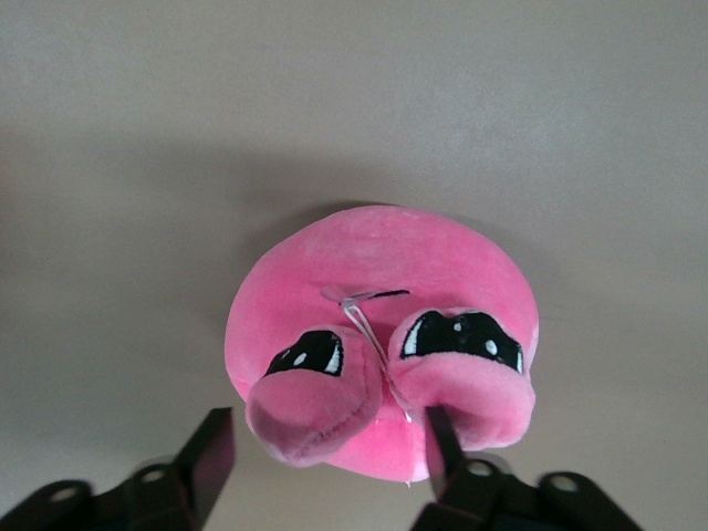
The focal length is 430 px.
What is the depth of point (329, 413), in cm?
14.5
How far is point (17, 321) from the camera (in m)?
0.35
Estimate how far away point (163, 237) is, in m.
0.33
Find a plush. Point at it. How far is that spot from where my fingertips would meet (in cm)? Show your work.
Where the fingertips would meet: pixel (328, 423), depth: about 16.4 cm
Plush: pixel (387, 312), depth: about 19.0 cm
Forward = object depth - fingertip depth = 19.0 - 16.4 = 2.6 cm
Right of the fingertips: about 2.5 cm
Down from the fingertips: about -4.0 cm
Total distance = sqrt(forward^2 + right^2 + down^2) = sqrt(2.6^2 + 2.5^2 + (-4.0)^2) = 5.4 cm
